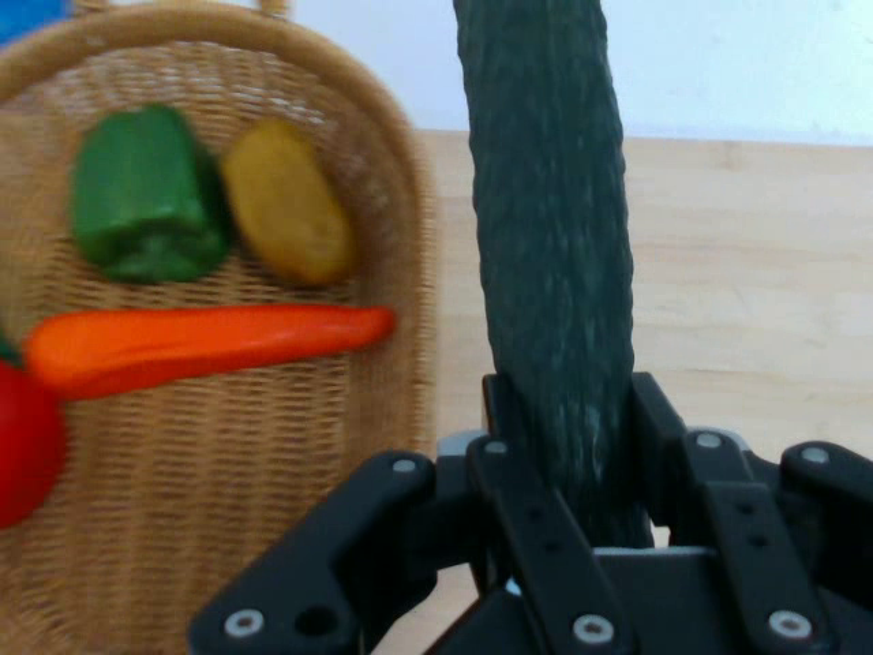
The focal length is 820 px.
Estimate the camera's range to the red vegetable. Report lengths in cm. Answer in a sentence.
Looking through the camera, the red vegetable is about 37.5 centimeters away.
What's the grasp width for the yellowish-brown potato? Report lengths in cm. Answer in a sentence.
To fit around the yellowish-brown potato, the fingers should spread 4.9 centimeters.
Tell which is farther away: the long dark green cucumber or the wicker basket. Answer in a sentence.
Comparing the wicker basket and the long dark green cucumber, the more distant object is the wicker basket.
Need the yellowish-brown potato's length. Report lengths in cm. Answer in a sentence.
Tip to tip, the yellowish-brown potato measures about 8.7 centimeters.
